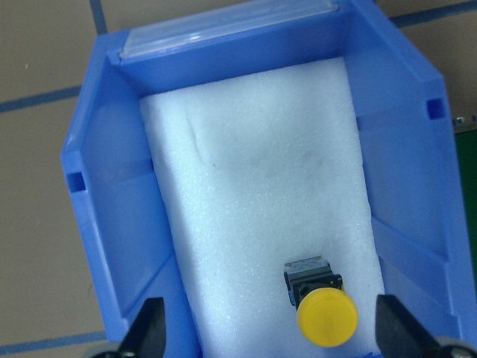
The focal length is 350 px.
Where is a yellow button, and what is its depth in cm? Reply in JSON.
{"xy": [326, 309], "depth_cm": 22.5}
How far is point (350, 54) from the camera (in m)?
0.263
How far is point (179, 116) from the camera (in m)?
0.296
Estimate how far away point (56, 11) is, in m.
0.309
